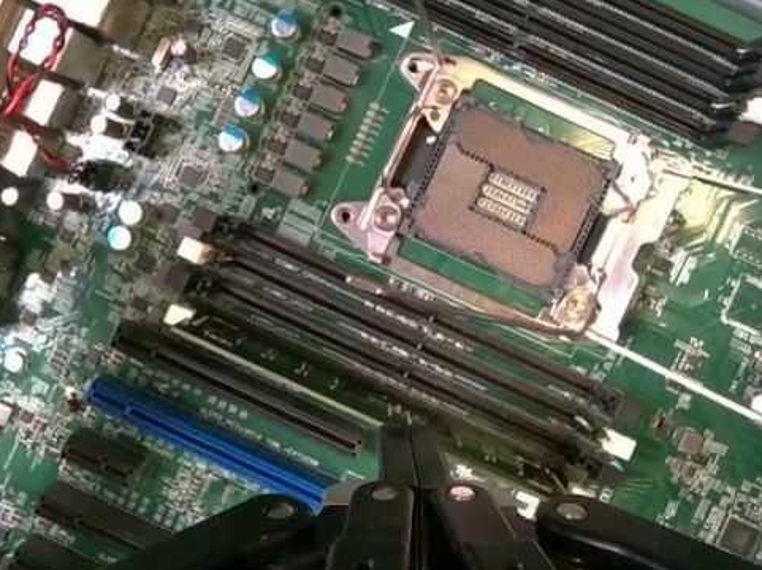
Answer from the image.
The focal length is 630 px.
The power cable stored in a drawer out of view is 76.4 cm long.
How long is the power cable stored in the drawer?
The power cable is 76.4 cm long.
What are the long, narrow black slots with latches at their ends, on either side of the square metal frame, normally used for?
They are normally used for holding a computer's memory modules.
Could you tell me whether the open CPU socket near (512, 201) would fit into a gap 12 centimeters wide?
Yes.
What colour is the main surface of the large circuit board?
The circuit board is green.
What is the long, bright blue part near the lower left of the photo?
An expansion card slot
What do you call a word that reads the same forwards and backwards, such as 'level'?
A palindrome
